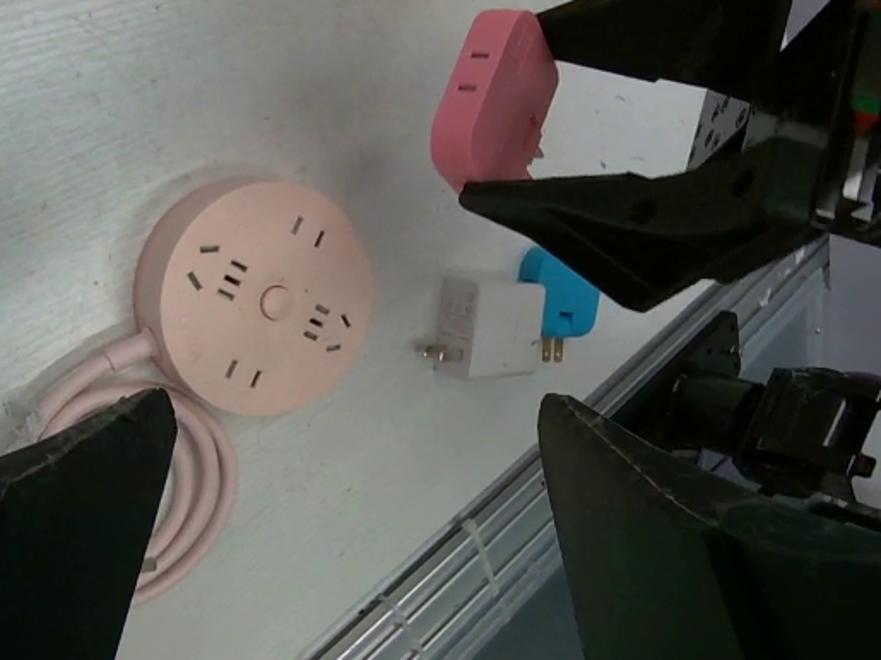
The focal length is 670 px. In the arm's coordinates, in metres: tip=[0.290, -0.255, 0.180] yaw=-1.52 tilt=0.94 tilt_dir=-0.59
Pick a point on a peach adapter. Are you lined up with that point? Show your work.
Peach adapter: at (255, 288)
Spot straight below the gripper: (117, 320)
Error right in the image ≈ 0.047 m
Error up in the image ≈ 0.013 m
Image right, in the arm's axes = (cos(yaw), sin(yaw)) = (cos(-1.52), sin(-1.52)) = (0.051, -0.999)
Image up, in the arm's axes = (-sin(yaw), cos(yaw)) = (0.999, 0.051)
Move = error right × image right + error up × image up = 0.047 × (0.051, -0.999) + 0.013 × (0.999, 0.051) = (0.015, -0.046) m
New position = tip + move = (0.290, -0.255) + (0.015, -0.046) = (0.305, -0.301) m
Length of the move = √(0.015² + (-0.046)²) = 0.048 m
Lined up (within 0.02 m)? 0.048 ≥ 0.02, so no
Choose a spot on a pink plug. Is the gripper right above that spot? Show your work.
Pink plug: at (495, 108)
Spot straight below the gripper: (117, 320)
Error right in the image ≈ 0.100 m
Error up in the image ≈ 0.079 m
Image right, in the arm's axes = (cos(yaw), sin(yaw)) = (cos(-1.52), sin(-1.52)) = (0.051, -0.999)
Image up, in the arm's axes = (-sin(yaw), cos(yaw)) = (0.999, 0.051)
Move = error right × image right + error up × image up = 0.100 × (0.051, -0.999) + 0.079 × (0.999, 0.051) = (0.084, -0.096) m
New position = tip + move = (0.290, -0.255) + (0.084, -0.096) = (0.374, -0.351) m
Length of the move = √(0.084² + (-0.096)²) = 0.128 m
Lined up (within 0.02 m)? 0.128 ≥ 0.02, so no
